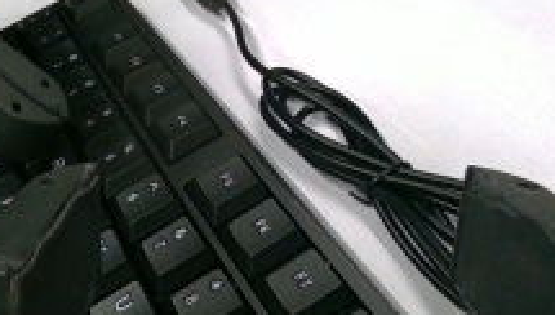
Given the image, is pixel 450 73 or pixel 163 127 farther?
pixel 450 73

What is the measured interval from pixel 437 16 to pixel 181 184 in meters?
0.13

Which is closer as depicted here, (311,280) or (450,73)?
(311,280)

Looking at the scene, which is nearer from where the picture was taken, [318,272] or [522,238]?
[522,238]

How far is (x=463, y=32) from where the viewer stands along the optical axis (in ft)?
0.72

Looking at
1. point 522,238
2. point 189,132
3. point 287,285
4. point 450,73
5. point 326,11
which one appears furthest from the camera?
point 326,11

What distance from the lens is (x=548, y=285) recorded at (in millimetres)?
80

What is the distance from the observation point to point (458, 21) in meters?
0.22

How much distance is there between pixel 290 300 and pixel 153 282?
0.04 metres

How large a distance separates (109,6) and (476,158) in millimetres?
152

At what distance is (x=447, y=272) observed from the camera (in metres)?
0.15

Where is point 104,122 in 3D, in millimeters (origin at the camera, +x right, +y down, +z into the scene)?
(-57, -11, 180)

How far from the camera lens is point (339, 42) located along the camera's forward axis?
22.4cm

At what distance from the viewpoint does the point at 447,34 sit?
8.65 inches

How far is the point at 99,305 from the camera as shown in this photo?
13.8 cm

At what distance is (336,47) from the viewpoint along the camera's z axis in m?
0.22

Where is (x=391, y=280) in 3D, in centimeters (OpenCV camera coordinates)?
(3.1, 3.4, 15.7)

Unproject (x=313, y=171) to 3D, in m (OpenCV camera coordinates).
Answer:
(0.011, 0.005, 0.183)

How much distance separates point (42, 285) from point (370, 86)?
0.16m

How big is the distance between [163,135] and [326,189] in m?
0.05

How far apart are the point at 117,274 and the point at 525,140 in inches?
5.12

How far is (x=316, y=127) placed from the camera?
194 millimetres

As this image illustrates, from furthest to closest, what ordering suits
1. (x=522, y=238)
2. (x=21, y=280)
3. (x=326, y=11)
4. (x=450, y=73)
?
(x=326, y=11)
(x=450, y=73)
(x=522, y=238)
(x=21, y=280)
